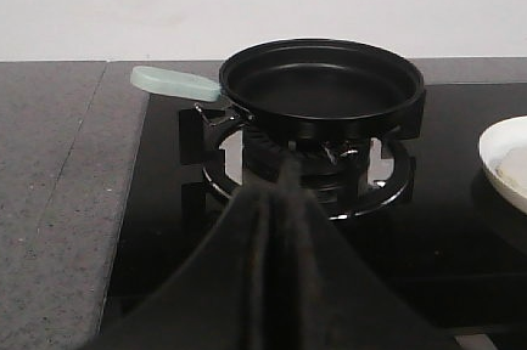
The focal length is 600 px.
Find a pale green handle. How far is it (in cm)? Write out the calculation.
Pixel: (161, 82)
Edges: (130, 76), (219, 91)
Span in the image = sqrt((219 - 130)^2 + (91 - 76)^2) = 90 px
Actual span ≈ 6.3 cm
Depth = focal length * actual span / span in the image = 600 * 6.3 / 90 = 42.0 cm
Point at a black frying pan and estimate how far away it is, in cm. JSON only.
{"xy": [320, 90], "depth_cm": 53.3}
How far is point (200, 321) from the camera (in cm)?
7.0
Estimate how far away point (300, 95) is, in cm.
52.6
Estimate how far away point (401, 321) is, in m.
0.072
